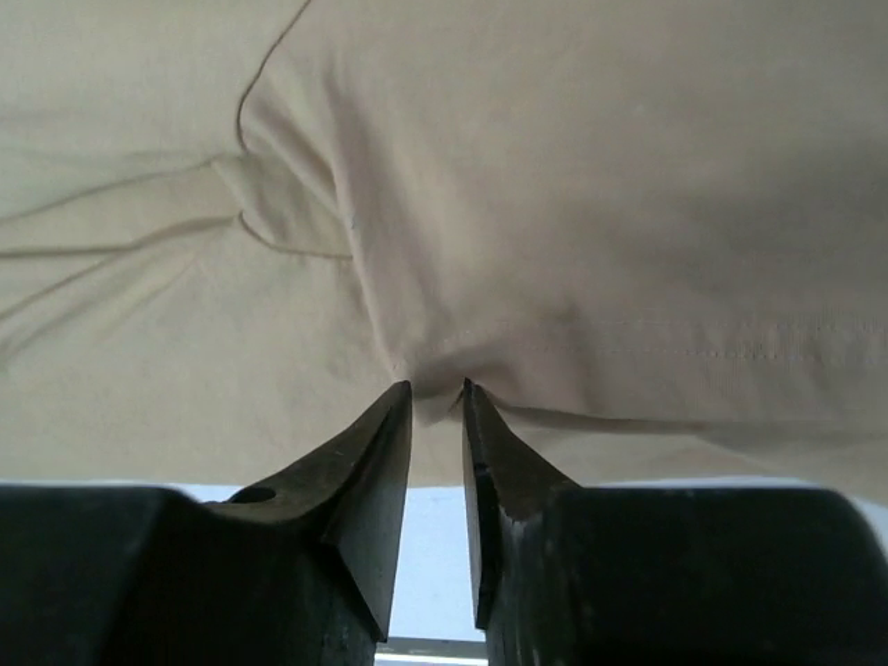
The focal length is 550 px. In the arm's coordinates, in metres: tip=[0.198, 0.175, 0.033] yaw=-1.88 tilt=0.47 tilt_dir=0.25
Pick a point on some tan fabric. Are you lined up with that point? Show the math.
Tan fabric: pixel (555, 208)
Where the gripper would land: (451, 370)
Offset right in the picture ≈ 0.027 m
Offset up in the picture ≈ 0.048 m
Picture right, in the arm's axes = (cos(yaw), sin(yaw)) = (cos(-1.88), sin(-1.88)) = (-0.304, -0.953)
Picture up, in the arm's axes = (-sin(yaw), cos(yaw)) = (0.953, -0.304)
Move = offset right * picture right + offset up * picture up = 0.027 * (-0.304, -0.953) + 0.048 * (0.953, -0.304) = (0.038, -0.040) m
Goal = tip + move = (0.198, 0.175) + (0.038, -0.040) = (0.236, 0.135) m
Length of the move = sqrt(0.038^2 + (-0.040)^2) = 0.055 m
Lined up (within 0.02 m)? 0.055 >= 0.02, so no
